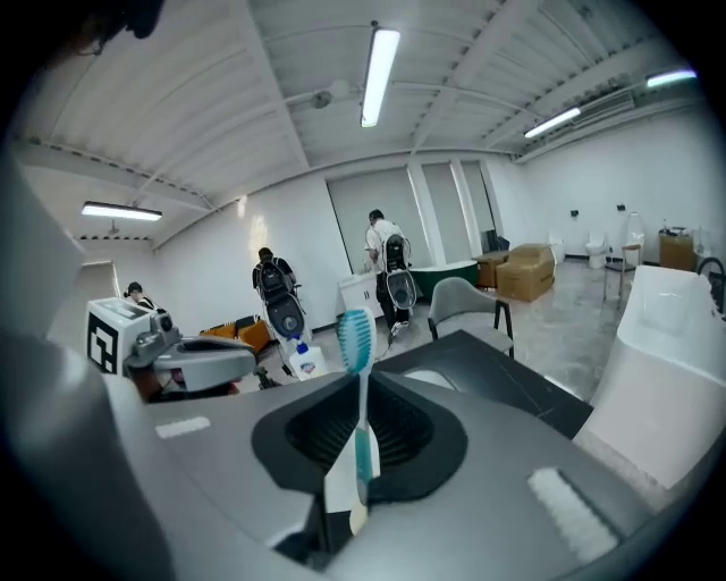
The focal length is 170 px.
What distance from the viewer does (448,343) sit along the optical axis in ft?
1.754

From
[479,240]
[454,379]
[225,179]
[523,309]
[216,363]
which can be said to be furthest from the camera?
[479,240]

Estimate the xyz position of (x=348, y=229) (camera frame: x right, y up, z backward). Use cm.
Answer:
(-28.9, 104.1, -295.2)

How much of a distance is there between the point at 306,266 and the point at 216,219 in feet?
6.955

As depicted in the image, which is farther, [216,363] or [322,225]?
[322,225]

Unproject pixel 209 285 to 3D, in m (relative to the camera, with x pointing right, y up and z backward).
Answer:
(-3.126, 0.057, -2.745)

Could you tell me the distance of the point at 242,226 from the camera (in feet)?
8.713

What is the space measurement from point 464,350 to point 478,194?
414.6cm

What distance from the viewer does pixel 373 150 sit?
2498 millimetres

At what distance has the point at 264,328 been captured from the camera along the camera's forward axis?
9.357 feet

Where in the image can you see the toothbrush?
[361, 390]

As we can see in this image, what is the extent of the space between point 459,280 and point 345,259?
208.9 cm

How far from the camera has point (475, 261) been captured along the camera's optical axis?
2.717 metres

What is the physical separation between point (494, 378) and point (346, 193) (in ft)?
10.636

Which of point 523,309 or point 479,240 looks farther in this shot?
point 479,240

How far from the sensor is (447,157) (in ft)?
9.338

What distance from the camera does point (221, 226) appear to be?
2607 millimetres

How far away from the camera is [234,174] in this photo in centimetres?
200.5
